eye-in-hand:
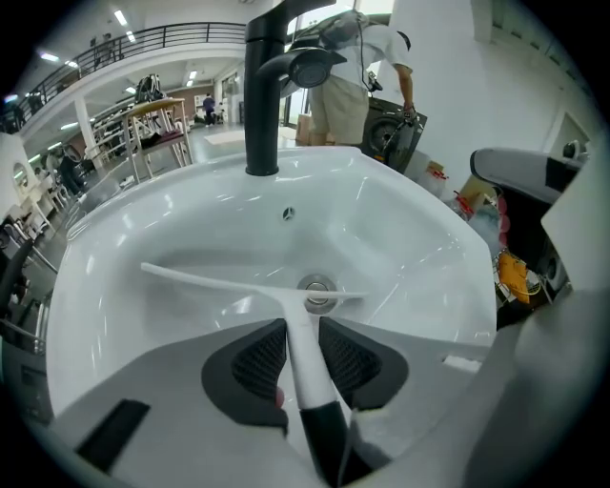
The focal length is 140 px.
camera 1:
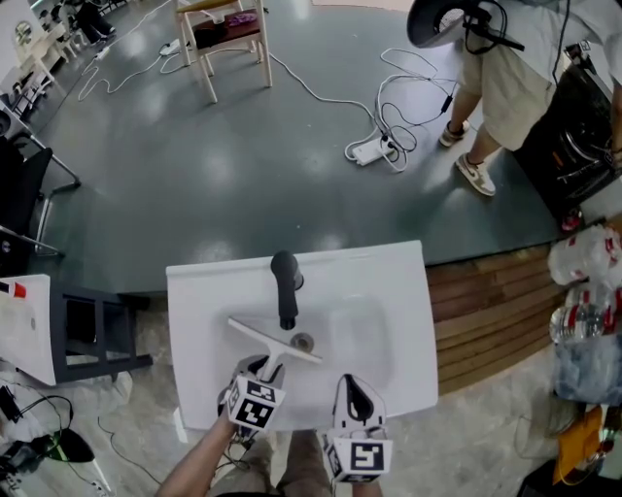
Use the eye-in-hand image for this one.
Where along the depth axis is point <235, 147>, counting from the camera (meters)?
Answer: Approximately 1.71 metres.
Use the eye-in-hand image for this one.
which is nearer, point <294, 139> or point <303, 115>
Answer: Point <303, 115> is closest.
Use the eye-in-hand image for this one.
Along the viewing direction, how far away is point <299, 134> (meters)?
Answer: Around 2.14 metres.
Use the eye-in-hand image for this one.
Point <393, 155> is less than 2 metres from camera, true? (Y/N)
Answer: Y.
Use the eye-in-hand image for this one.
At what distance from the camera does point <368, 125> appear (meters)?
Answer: It's roughly 1.13 metres from the lens.
